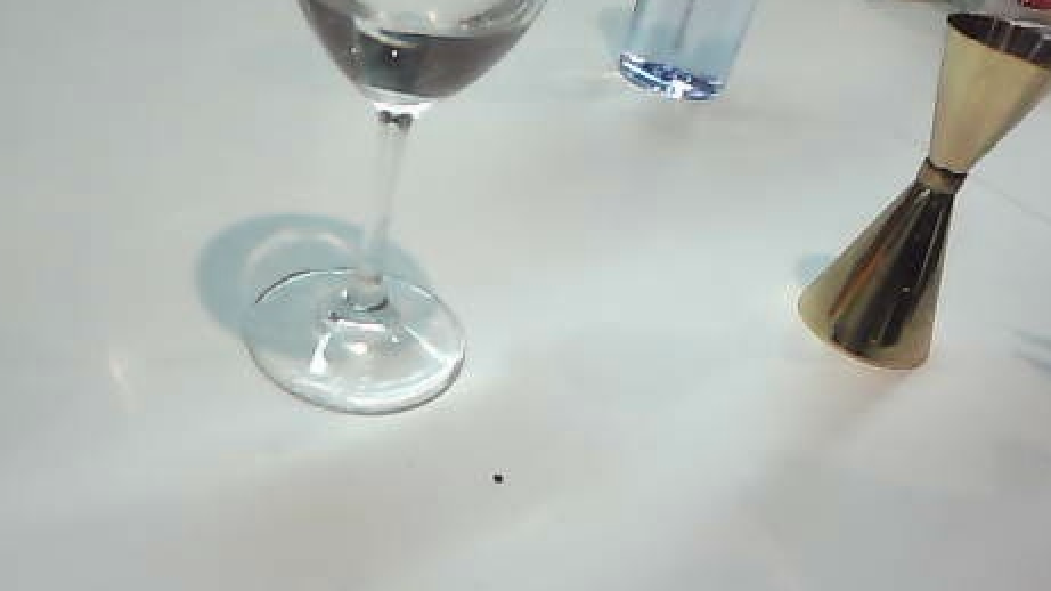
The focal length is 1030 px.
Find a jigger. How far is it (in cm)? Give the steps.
Position in the image: (876, 295)
Edge pixels: (851, 353), (1016, 22)
Size in the image = √((1016 − 851)² + (353 − 22)²) = 370 px
Physical size ≈ 12.9 cm
Distance from the camera = focal length × physical size / size in the image = 1030 × 12.9 / 370 = 35.9 cm
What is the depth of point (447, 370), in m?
0.339
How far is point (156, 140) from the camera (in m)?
0.427
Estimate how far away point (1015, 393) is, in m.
0.393
